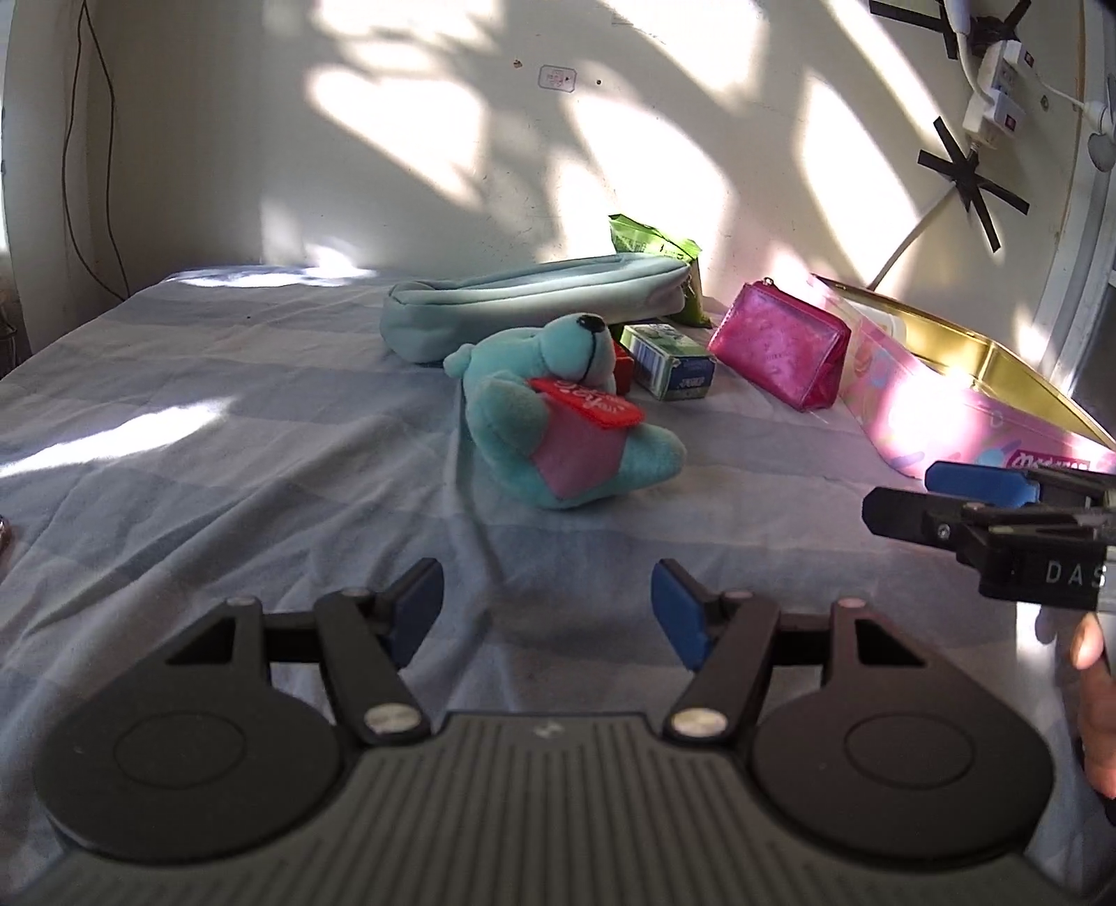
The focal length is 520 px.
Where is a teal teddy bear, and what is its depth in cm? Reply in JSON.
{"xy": [552, 451], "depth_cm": 19.7}
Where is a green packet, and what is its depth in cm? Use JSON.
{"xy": [629, 237], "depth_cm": 42.1}
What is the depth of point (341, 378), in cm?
30.0
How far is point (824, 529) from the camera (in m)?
0.235
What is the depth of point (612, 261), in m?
0.405
